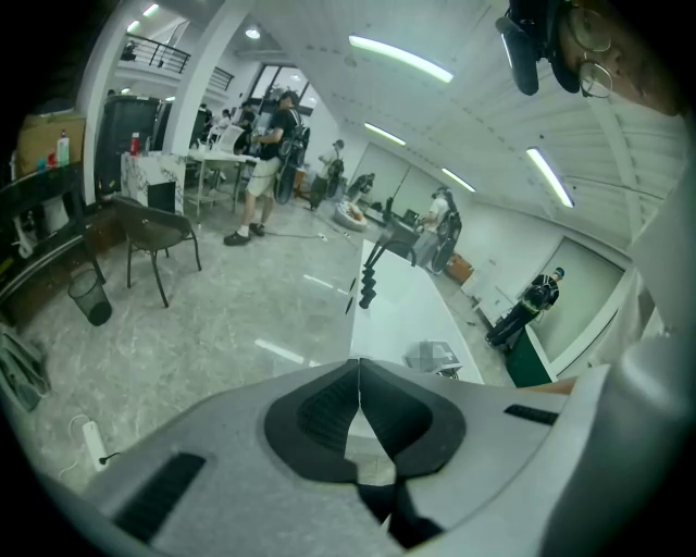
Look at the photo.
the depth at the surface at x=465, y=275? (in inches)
165.1in
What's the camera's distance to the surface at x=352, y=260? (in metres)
2.402m
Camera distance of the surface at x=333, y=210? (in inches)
175.0in
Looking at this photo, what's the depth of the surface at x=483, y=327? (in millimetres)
2698mm
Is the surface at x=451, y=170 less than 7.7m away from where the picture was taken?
yes
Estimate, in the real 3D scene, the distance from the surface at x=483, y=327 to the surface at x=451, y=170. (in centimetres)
443.5cm
